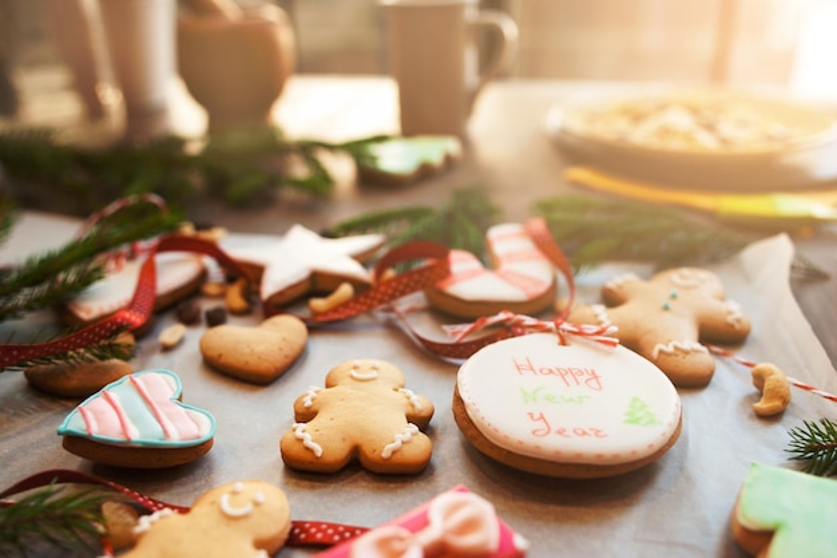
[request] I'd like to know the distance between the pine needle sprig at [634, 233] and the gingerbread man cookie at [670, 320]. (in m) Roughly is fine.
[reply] 0.10 metres.
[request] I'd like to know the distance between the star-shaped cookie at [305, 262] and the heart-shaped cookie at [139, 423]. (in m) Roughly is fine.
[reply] 0.15 metres.
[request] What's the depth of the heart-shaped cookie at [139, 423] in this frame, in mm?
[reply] 463 millimetres.
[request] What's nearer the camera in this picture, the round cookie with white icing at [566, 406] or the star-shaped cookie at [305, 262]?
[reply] The round cookie with white icing.
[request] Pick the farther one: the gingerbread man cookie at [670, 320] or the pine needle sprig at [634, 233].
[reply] The pine needle sprig.
